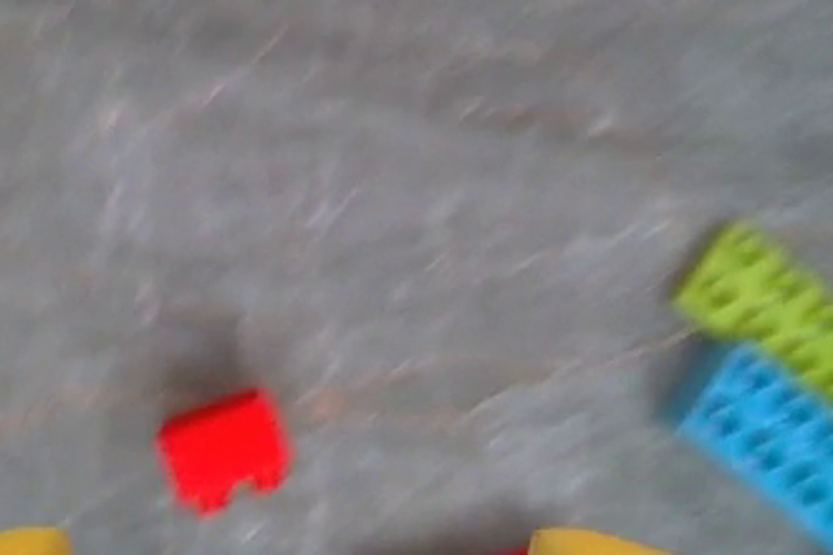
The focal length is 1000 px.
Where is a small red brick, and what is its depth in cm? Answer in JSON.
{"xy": [223, 447], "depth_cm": 26.0}
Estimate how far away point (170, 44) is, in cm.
30.2
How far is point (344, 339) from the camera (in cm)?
29.7
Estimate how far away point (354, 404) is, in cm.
29.6
